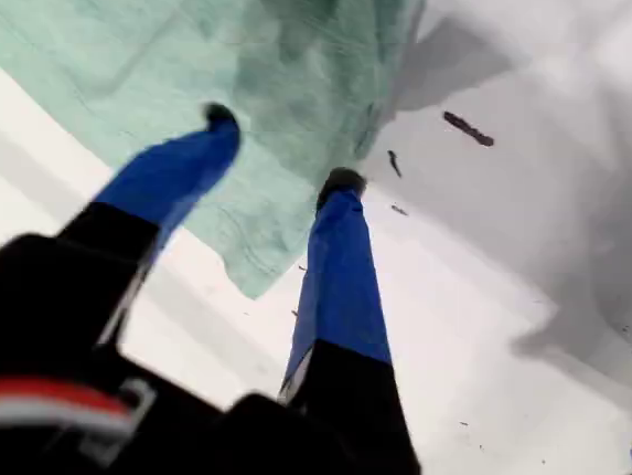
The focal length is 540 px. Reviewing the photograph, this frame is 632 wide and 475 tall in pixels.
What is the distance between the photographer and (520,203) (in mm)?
175

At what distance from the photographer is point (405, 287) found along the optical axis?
0.693 ft

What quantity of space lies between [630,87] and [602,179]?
0.028 m

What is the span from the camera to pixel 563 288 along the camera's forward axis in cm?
18.3

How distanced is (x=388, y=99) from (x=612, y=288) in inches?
3.72

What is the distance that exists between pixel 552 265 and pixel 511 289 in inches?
0.67

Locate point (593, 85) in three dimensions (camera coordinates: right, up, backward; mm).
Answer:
(76, 42, -150)

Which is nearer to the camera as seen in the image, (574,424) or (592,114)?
(592,114)

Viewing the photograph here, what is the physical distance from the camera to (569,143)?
16.0 centimetres

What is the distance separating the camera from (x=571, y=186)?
0.166m

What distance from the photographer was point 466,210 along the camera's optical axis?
0.184m

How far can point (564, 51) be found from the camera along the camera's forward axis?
14.8 centimetres

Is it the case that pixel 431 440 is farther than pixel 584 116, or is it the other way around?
pixel 431 440

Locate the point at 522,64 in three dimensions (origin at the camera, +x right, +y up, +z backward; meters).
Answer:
(0.059, 0.049, -0.155)

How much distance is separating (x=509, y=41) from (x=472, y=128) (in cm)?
2.7

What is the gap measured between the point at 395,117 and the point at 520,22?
4.6 cm

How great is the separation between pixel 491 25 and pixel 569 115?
1.34 inches

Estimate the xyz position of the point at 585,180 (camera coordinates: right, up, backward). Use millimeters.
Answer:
(81, 17, -164)

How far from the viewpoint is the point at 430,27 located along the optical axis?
0.526ft

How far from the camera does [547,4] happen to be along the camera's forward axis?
14.4cm
